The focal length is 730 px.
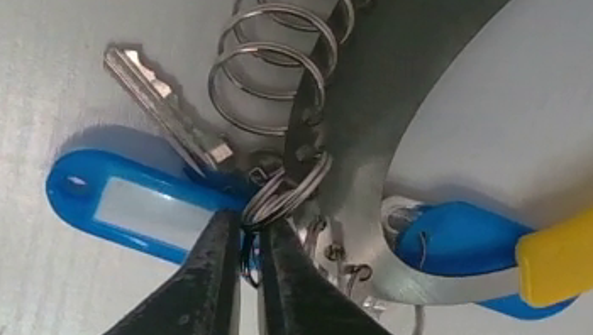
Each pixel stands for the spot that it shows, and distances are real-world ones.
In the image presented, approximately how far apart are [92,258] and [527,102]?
9.8cm

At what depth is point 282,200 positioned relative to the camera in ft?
0.485

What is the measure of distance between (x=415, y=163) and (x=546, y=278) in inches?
1.59

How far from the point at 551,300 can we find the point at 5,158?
4.82 inches

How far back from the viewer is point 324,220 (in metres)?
0.156

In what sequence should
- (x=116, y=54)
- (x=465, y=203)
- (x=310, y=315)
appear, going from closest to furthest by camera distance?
(x=310, y=315), (x=116, y=54), (x=465, y=203)

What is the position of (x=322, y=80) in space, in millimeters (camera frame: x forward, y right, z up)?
(141, 5, 17)

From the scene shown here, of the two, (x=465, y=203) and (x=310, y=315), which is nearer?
(x=310, y=315)

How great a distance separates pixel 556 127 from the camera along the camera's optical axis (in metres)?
0.157

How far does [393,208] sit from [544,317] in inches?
2.00

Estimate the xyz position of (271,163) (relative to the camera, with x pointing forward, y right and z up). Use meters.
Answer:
(0.151, -0.005, 0.001)

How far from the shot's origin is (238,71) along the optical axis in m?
0.142

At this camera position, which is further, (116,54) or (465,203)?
(465,203)

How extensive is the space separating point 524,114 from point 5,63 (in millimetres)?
105

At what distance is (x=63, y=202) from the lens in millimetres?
147

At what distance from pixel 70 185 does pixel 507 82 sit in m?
0.091

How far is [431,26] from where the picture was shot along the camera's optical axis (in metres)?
0.140

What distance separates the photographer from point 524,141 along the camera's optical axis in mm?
157

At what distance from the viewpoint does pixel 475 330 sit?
0.181 meters

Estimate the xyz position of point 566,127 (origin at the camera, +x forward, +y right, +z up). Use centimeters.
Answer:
(15.7, 5.7, 0.9)

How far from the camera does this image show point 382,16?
138 mm

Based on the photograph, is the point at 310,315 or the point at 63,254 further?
the point at 63,254

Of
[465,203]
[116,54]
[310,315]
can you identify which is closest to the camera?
[310,315]
